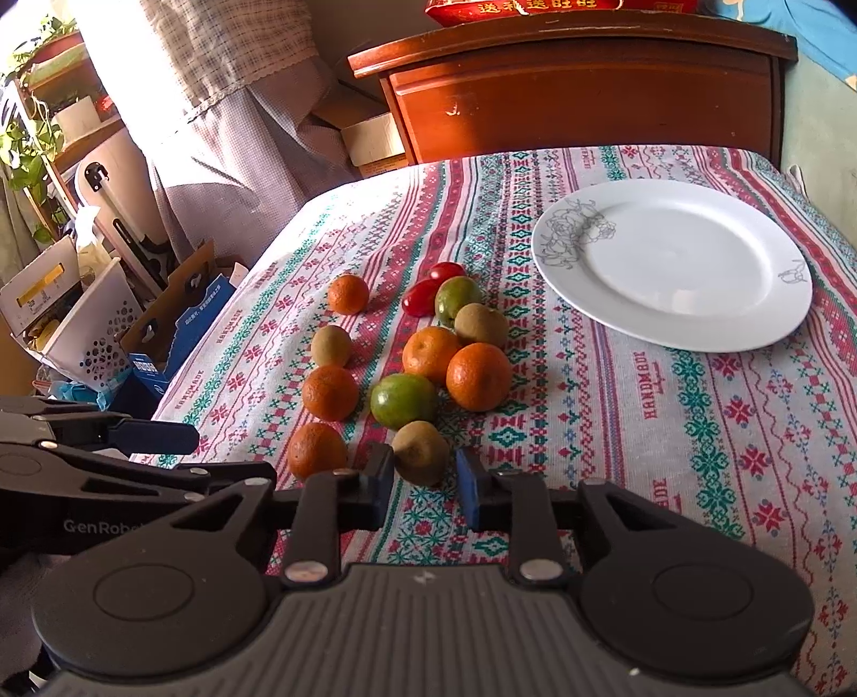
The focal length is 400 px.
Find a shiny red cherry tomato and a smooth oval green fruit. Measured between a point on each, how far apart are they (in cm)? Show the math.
Shiny red cherry tomato: at (418, 303), depth ≈ 25.3 cm
Smooth oval green fruit: at (403, 398), depth ≈ 18.4 cm
Difference in the image plane ≈ 5.4 cm
Depth difference = 25.3 - 18.4 = 6.9 cm
Distance = √(difference in the image plane² + depth difference²) = √(5.4² + 6.9²) = 8.8 cm
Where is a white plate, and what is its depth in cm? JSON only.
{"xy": [676, 265], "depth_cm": 21.7}
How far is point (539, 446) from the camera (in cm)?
16.9
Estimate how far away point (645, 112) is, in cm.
30.5
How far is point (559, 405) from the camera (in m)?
0.182
